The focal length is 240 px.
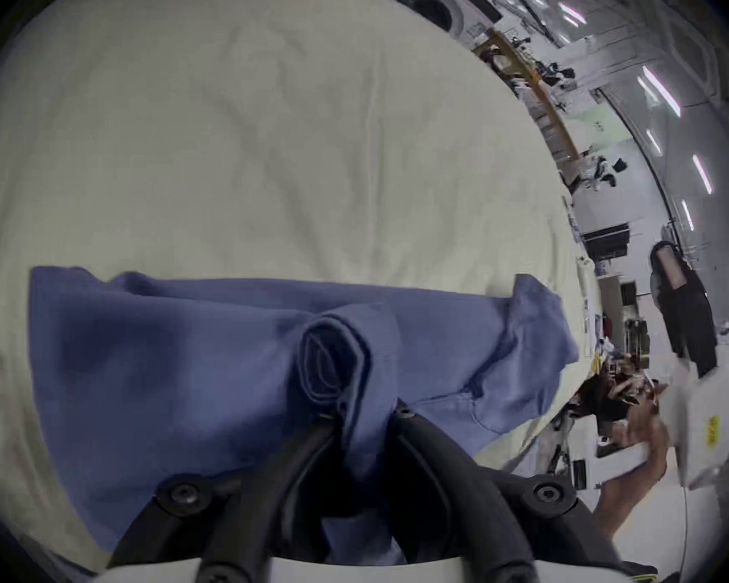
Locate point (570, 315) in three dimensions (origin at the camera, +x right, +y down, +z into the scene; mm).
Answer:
(443, 51, 391)

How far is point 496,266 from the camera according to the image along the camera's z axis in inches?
8.46

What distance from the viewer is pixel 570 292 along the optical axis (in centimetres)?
41.0

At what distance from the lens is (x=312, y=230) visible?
116 mm

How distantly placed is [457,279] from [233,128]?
17.8 centimetres

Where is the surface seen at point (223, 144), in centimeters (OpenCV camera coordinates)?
(-7.1, -7.4, 9.3)

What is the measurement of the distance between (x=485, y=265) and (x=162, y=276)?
9.12 inches

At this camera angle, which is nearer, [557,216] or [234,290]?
[234,290]

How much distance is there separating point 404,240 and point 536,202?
14.84 inches

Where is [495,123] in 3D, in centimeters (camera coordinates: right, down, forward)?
(24.2, -30.9, 32.8)

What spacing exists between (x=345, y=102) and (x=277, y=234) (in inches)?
4.73

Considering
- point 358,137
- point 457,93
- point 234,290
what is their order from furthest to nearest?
1. point 457,93
2. point 358,137
3. point 234,290

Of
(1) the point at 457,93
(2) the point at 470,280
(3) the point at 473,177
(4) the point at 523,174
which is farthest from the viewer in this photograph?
(4) the point at 523,174

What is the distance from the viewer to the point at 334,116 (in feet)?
0.438

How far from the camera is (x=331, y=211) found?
0.405ft

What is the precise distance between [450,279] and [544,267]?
0.272 m

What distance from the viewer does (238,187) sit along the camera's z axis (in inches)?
3.82

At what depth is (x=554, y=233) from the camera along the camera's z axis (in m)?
0.389

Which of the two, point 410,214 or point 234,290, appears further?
point 410,214

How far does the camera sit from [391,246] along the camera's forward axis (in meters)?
0.143

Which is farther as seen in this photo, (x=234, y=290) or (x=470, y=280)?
(x=470, y=280)

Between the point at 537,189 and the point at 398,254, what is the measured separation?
444mm

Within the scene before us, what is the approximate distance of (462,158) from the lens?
216mm
